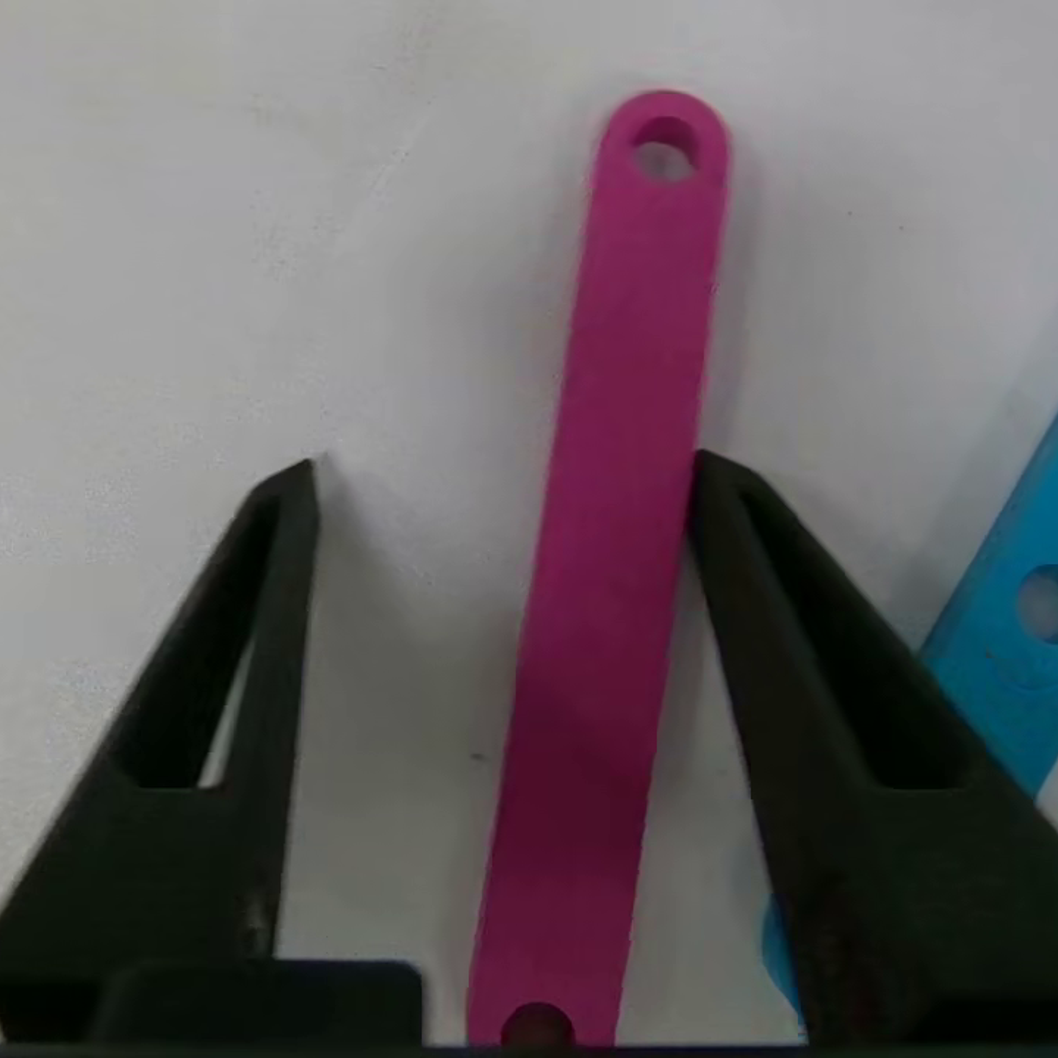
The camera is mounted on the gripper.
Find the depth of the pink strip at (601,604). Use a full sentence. Measured from the camera, the pink strip at (601,604) is 11.7 cm away.
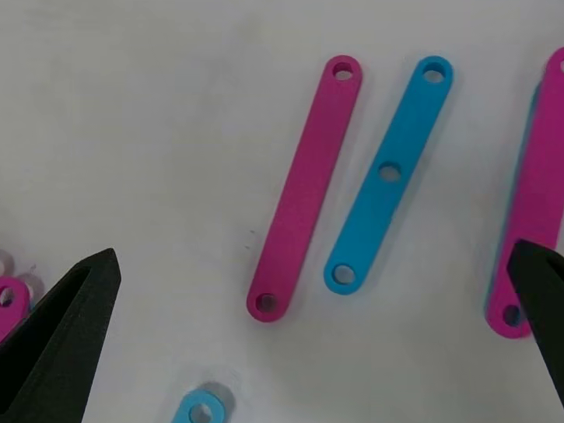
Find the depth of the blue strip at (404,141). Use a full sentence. Measured from the camera, the blue strip at (404,141) is 22.3 cm away.
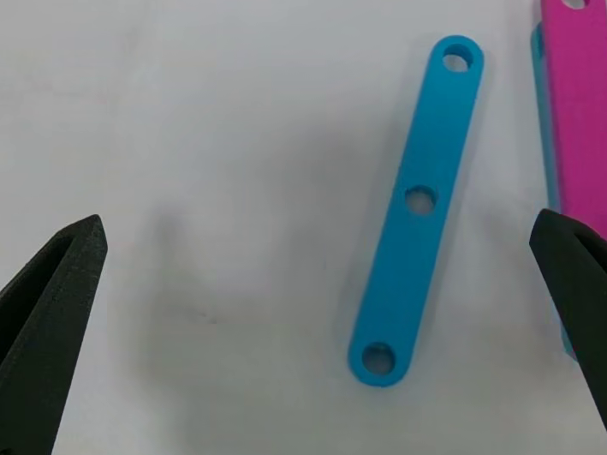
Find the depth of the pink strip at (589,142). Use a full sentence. Measured from the camera, the pink strip at (589,142) is 17.0 cm away.
